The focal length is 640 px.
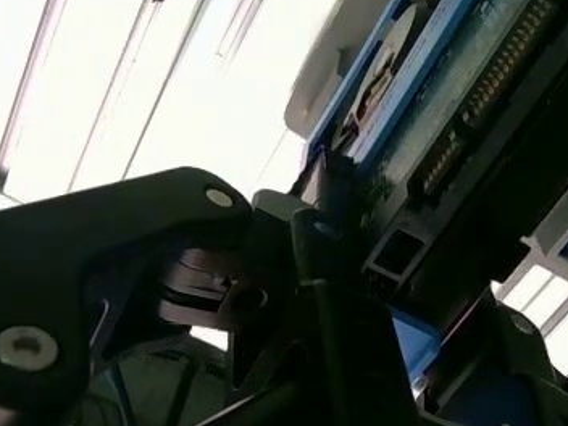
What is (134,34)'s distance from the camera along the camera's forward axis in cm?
32.2

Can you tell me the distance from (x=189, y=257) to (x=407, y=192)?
0.131 feet

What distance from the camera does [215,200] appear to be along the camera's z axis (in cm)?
11.4

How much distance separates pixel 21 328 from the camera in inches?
2.94

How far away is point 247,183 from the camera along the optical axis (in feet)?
1.156

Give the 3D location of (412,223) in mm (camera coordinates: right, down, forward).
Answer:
(23, 2, 115)

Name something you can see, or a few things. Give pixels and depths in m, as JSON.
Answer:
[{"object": "connector pins", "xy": [491, 75], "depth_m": 0.106}]

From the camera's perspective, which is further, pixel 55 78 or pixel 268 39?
pixel 55 78

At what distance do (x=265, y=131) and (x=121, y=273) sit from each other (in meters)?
0.247

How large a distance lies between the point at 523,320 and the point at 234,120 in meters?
0.233

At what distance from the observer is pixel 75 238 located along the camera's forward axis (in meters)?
0.092

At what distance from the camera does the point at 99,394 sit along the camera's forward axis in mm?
1544

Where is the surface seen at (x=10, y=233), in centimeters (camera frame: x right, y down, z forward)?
(-3.6, 0.3, 8.8)

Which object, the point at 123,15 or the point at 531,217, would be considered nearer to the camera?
the point at 531,217

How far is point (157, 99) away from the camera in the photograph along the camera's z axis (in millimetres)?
336

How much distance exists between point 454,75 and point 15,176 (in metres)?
0.304

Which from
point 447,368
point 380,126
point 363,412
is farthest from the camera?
point 380,126

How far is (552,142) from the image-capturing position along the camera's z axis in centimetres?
10.4
